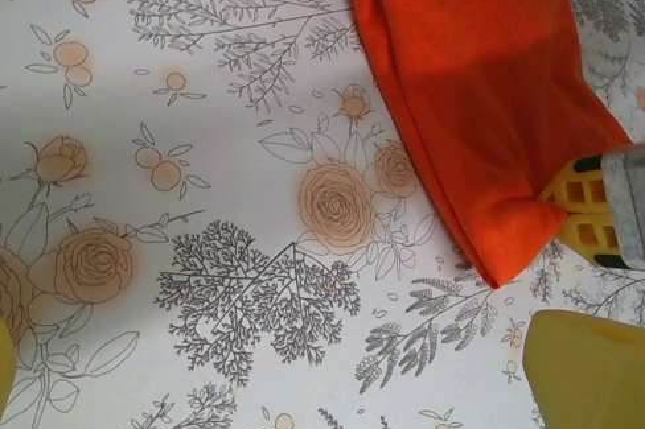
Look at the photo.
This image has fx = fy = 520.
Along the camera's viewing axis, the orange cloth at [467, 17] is 278 millimetres out.
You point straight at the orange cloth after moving 111 millimetres to the right and 15 millimetres up.
